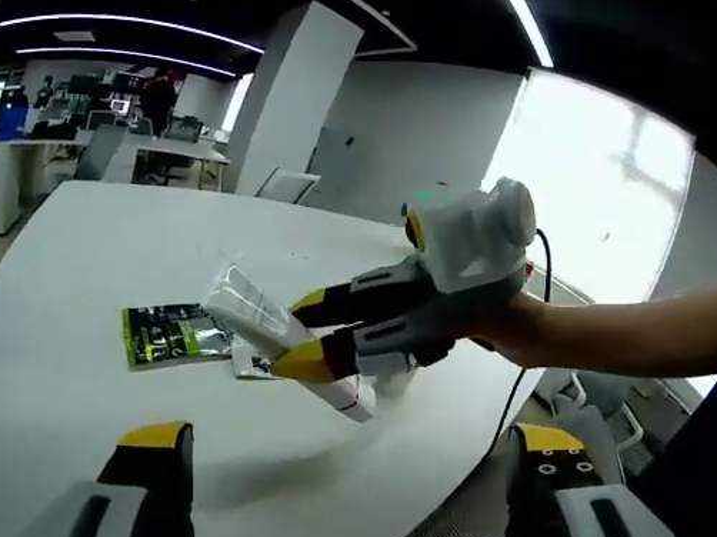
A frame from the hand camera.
[request] Estimate the camera's range to pixel (359, 200). Round it. Reply in plain English.
[reply] Approximately 3.5 m.
[request] How far does pixel (209, 82) lie from the point of view of this shot? Round it. Reply in plain English.
[reply] Depth: 4.7 m.
[request] Of the tube at pixel (256, 309) and the green sachet at pixel (176, 334), which sits deeper in the scene? Reply in plain English.
[reply] That's the green sachet.
[request] Camera-to-pixel (373, 154) range? Round it. Reply in plain English.
[reply] Pixel (373, 154) sits about 3.4 m away.
